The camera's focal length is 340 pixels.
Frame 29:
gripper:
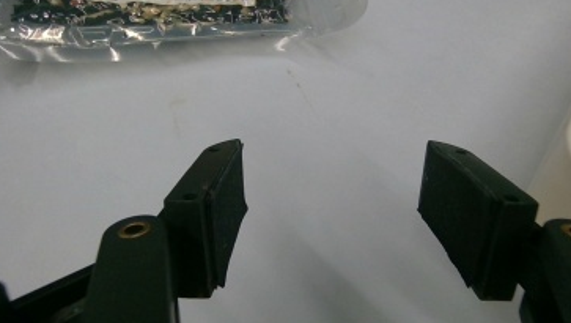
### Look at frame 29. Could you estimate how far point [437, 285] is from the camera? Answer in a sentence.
From the lens, point [437, 285] is about 140 mm away.

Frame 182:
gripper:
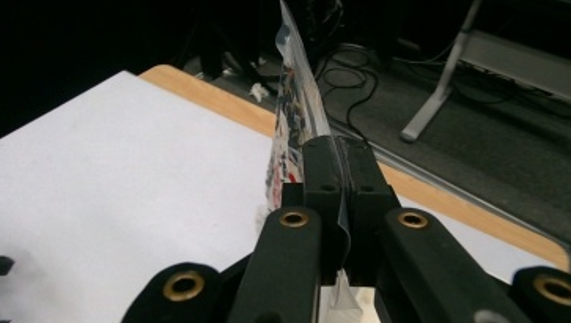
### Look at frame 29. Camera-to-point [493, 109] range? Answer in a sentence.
The camera's distance to point [493, 109] comes out to 190 mm.

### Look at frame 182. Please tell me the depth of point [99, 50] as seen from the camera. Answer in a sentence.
Point [99, 50] appears at a camera distance of 1265 mm.

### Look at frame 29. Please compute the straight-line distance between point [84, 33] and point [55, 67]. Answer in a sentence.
Point [84, 33] and point [55, 67] are 37 mm apart.

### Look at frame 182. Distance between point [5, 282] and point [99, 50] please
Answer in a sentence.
Going straight from point [5, 282] to point [99, 50] covers 1077 mm.

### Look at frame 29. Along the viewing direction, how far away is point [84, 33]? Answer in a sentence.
The distance from the camera to point [84, 33] is 214 mm.

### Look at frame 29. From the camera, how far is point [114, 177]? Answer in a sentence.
The photo places point [114, 177] at a depth of 180 mm.

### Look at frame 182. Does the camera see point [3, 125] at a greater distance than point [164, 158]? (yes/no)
yes

